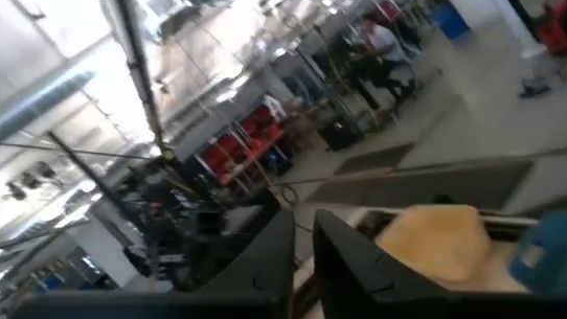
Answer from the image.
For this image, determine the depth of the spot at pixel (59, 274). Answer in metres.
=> It's 3.89 m away.
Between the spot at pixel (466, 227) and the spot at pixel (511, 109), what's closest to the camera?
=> The spot at pixel (466, 227) is nearer the lens.
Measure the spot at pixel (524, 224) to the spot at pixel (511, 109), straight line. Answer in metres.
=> Around 2.87 m.
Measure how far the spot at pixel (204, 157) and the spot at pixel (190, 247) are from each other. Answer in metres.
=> 4.01 m or so.
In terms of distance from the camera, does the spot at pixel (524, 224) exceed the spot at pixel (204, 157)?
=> no
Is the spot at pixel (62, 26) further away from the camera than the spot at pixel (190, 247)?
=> yes
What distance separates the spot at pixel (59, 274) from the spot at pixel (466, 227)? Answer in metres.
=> approx 4.67 m
